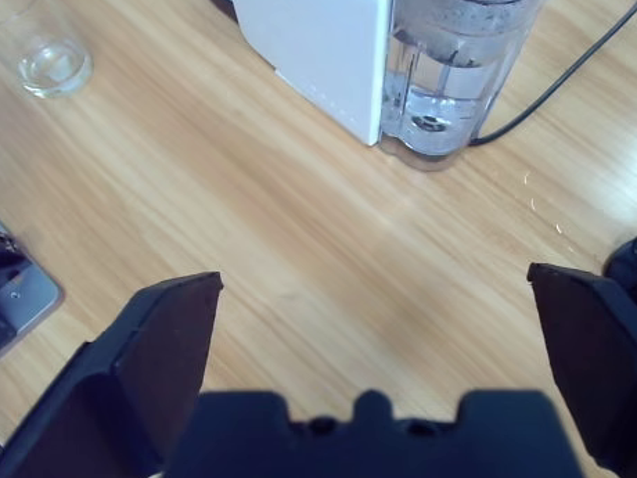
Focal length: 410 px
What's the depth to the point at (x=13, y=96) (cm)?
43.8 cm
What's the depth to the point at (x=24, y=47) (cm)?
38.5 cm
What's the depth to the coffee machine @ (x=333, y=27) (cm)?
31.3 cm
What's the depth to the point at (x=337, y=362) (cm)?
31.4 cm
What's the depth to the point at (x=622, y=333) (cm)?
7.0 cm
